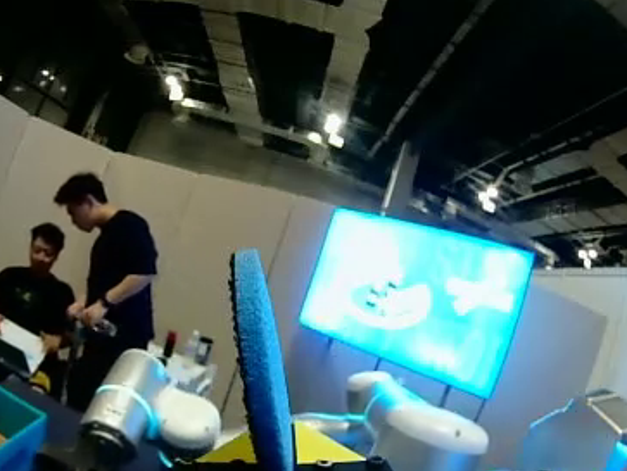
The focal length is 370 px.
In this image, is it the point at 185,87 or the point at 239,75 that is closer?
the point at 239,75

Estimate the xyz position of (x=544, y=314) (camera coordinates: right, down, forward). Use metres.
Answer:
(1.589, 0.481, 2.088)

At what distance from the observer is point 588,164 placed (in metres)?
4.459

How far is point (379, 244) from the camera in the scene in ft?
5.832

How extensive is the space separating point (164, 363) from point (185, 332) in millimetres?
420

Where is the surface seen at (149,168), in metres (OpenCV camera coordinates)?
(-1.235, -0.544, 2.567)

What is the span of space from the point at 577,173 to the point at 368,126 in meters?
3.671

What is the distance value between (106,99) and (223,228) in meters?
5.089

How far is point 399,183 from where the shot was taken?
5922 millimetres

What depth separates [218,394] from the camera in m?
2.097

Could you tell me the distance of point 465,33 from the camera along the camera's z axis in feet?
11.558

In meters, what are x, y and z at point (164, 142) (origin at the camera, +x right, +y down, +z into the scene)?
(-3.050, -2.029, 7.054)

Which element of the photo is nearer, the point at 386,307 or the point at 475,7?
the point at 386,307

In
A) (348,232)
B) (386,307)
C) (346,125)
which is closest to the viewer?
(386,307)

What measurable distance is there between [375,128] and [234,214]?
4332 mm

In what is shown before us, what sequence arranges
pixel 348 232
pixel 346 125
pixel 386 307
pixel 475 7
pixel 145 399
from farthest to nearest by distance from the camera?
pixel 346 125 > pixel 475 7 > pixel 348 232 > pixel 386 307 > pixel 145 399

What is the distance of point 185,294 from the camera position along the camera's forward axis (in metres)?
2.290

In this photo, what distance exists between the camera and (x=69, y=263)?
236.8cm

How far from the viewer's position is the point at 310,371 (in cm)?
207.3

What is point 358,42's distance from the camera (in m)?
4.142

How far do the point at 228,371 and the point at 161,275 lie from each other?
0.813m

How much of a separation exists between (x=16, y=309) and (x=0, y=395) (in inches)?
48.21

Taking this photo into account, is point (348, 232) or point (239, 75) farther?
point (239, 75)
